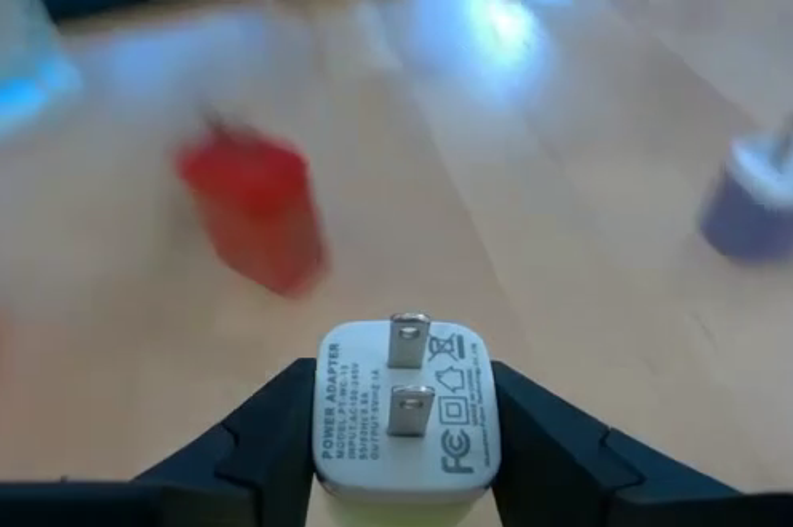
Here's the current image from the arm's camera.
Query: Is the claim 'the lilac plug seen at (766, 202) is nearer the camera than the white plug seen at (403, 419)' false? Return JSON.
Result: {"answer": "yes"}
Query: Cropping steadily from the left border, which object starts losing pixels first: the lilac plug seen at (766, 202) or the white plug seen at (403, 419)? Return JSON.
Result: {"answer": "the white plug"}
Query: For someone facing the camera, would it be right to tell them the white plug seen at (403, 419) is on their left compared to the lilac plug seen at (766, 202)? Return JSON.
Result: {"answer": "no"}
